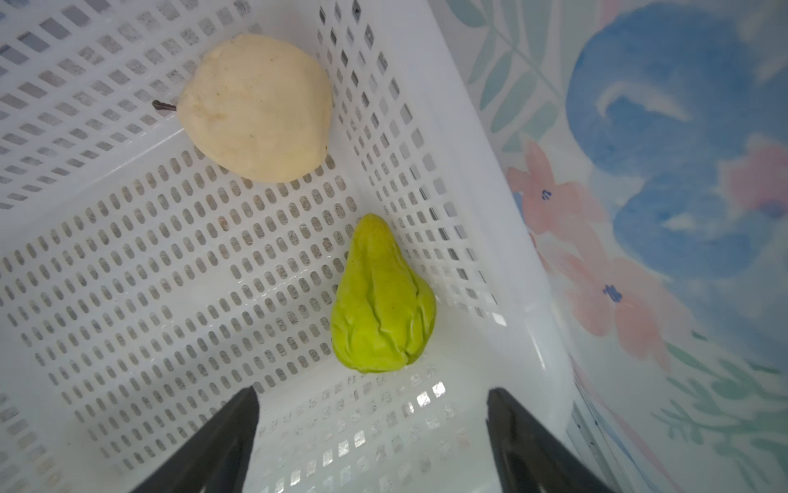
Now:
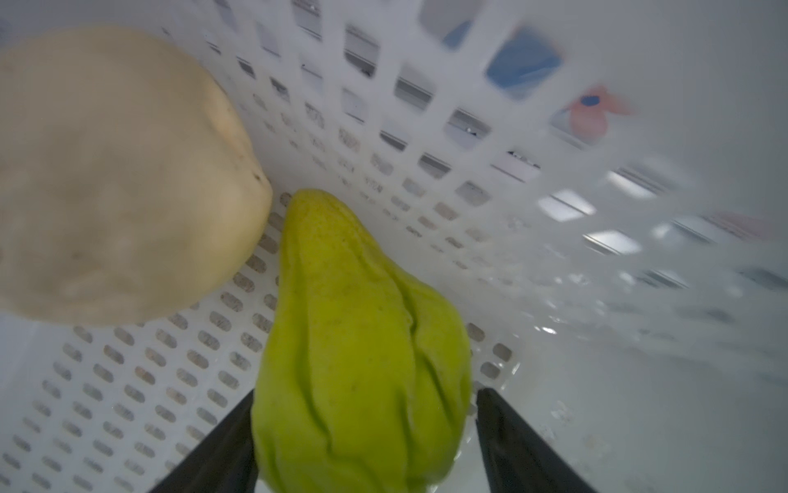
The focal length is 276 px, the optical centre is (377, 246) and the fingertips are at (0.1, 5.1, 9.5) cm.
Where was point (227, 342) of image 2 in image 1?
[269, 209]
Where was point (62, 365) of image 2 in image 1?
[177, 162]
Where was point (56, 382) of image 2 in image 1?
[168, 169]
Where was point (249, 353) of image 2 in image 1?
[278, 222]
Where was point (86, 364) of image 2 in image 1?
[191, 169]
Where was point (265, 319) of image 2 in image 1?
[296, 209]
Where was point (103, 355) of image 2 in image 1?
[204, 170]
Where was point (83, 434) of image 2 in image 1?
[167, 207]
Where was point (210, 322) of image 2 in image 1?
[264, 193]
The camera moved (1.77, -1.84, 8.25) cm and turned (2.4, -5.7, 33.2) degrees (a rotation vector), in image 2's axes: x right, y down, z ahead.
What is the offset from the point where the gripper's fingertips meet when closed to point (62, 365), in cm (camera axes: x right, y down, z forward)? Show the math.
In image 1: (177, 162)
Lens distortion: small
Without the rotation = (177, 162) rotated by (-2.4, 5.7, -33.2) degrees = (207, 286)
Disparity in x = 207 - 62 = 145 px
Pixels from centre = 207 - 377 = -170 px
Depth = (focal length * move right - pixels from centre * move ahead) / disparity = (276 * 1.77 - (-170) * 8.25) / 145 = (488.52 - (-1402.5)) / 145 = 1891.02 / 145 = 13.0 cm
Right of the camera ~ -14.8 cm
Down from the camera ~ 5.2 cm
From the fingertips = (right, down, depth) - fingertips = (-14.8, 5.2, 13.0) - (0.1, 5.1, 9.5) = (-14.9, 0.1, 3.5) cm
Would closing now pinch that exact spot? no
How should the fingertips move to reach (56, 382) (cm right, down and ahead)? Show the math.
In image 1: (168, 169)
Lens distortion: small
Without the rotation = (168, 169) rotated by (-2.4, 5.7, -33.2) degrees = (203, 296)
Disparity in x = 203 - 56 = 147 px
Pixels from centre = 203 - 377 = -174 px
Depth = (focal length * move right - pixels from centre * move ahead) / disparity = (276 * 1.77 - (-174) * 8.25) / 147 = (488.52 - (-1435.5)) / 147 = 1924.02 / 147 = 13.1 cm
Right of the camera ~ -15.3 cm
Down from the camera ~ 6.0 cm
From the fingertips = (right, down, depth) - fingertips = (-15.3, 6.0, 13.1) - (0.1, 5.1, 9.5) = (-15.4, 0.9, 3.6) cm
Would closing now pinch that exact spot? no
